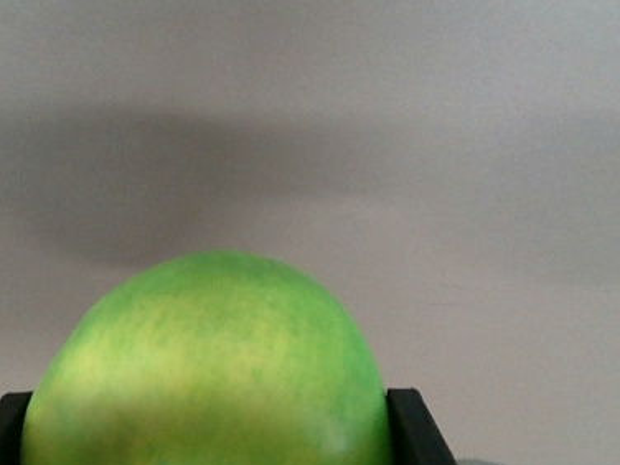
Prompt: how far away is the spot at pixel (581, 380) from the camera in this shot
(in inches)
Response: approx. 13.5 inches

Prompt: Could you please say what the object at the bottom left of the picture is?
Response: It looks like a green apple with yellowish patches.

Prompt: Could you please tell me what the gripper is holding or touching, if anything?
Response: The gripper appears to be holding a round green fruit that looks like an apple.

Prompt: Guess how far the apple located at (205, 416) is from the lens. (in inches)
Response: approx. 4.6 inches

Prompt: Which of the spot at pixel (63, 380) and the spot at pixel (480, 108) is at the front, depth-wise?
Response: the spot at pixel (63, 380)

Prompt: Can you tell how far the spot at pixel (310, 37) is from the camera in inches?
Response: approx. 10.2 inches

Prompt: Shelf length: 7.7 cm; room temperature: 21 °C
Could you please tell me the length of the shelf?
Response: 7.7 cm

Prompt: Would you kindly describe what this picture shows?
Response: A shiny, rounded green fruit, likely an apple, sits between two black gripper fingers in front of a plain greyish surface with soft shadows.

